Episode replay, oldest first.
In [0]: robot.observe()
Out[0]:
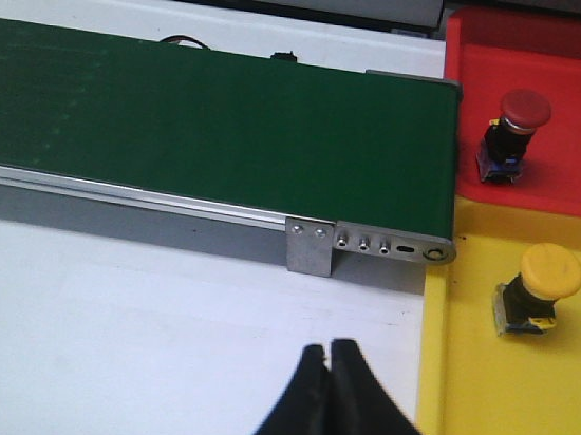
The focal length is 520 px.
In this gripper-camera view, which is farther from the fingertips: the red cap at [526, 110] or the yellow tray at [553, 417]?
the red cap
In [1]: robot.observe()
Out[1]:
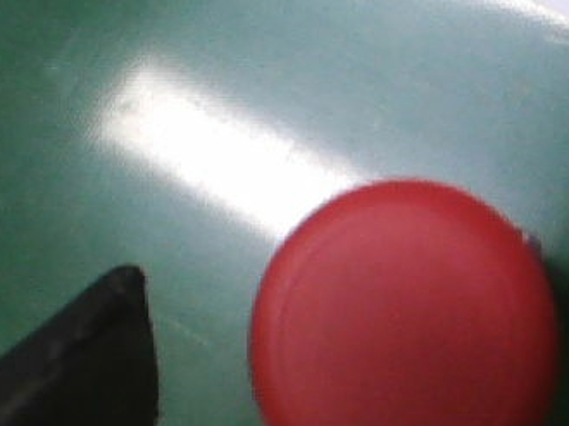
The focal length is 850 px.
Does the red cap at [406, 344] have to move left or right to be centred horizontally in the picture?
left
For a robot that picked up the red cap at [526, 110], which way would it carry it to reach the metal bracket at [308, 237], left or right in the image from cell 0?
left
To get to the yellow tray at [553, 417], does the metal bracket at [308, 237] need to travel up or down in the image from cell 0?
down
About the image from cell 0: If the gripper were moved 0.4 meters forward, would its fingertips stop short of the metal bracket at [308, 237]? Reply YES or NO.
NO
